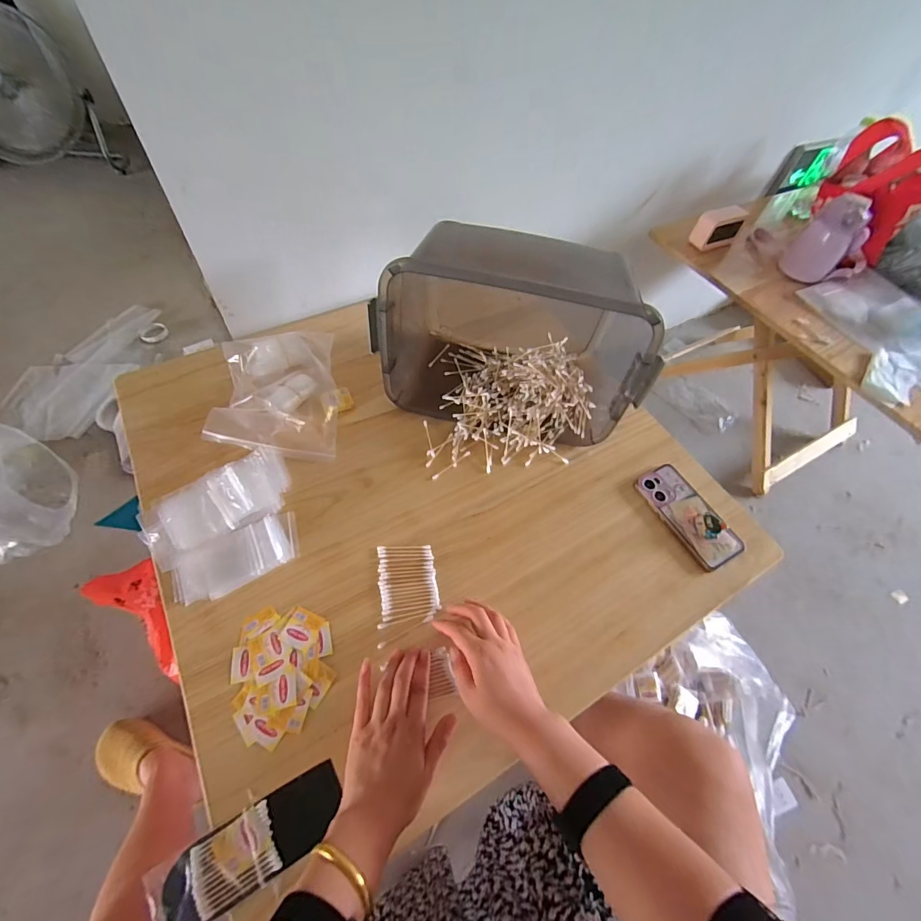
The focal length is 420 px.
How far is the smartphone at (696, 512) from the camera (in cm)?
62.6
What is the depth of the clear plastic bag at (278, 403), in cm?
67.4
